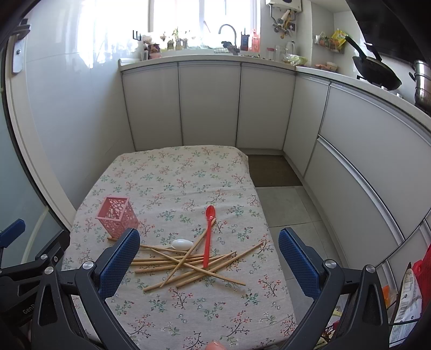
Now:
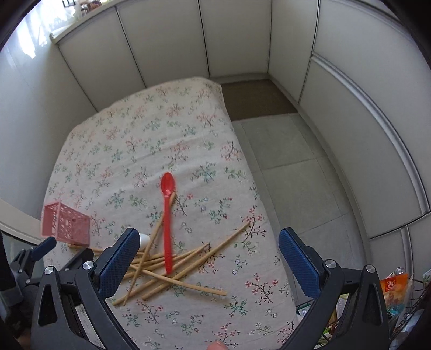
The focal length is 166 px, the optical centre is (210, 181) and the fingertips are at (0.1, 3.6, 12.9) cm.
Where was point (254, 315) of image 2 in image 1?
[263, 306]
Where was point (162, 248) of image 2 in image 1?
[201, 251]
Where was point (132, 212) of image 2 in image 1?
[180, 225]
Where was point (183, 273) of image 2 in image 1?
[215, 269]
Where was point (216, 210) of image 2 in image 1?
[242, 233]
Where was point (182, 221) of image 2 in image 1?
[218, 236]
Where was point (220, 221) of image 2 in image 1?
[244, 240]
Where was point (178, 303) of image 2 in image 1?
[206, 291]
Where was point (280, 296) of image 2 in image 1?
[282, 293]
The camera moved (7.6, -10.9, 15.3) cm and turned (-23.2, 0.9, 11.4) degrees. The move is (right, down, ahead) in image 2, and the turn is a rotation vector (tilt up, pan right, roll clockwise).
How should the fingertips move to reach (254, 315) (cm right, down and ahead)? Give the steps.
Same point in image 1: (263, 306)
Lens distortion: too large to triangulate
Estimated depth ≈ 20.3 cm
Right of the camera ≈ 7.5 cm
Down from the camera ≈ 22.6 cm
From the fingertips = (right, down, depth) − fingertips = (7.5, 22.6, 20.3) − (0.1, 3.6, 12.9) = (7.4, 19.0, 7.4) cm
If I closed now, would that point be between the fingertips? no
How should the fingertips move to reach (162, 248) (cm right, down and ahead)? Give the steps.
Same point in image 1: (201, 251)
Lens distortion: small
Without the rotation = (201, 251) rotated by (23.2, -0.9, -11.4) degrees = (206, 181)
Parallax in y = 181 − 248 = -67 px
Pixels from centre = 181 − 181 = 0 px
Depth = (focal length × move down − pixels from centre × move ahead) / parallax = (166 × (-10.9) − 0 × 15.3) / (-67) = (-1809.4 − 0) / (-67) = -1809.4 / (-67) = 27.0 cm
Right of the camera ≈ -8.6 cm
Down from the camera ≈ 11.9 cm
From the fingertips = (right, down, depth) − fingertips = (-8.6, 11.9, 27.0) − (0.1, 3.6, 12.9) = (-8.7, 8.3, 14.1) cm
If I closed now, would that point be between the fingertips? no
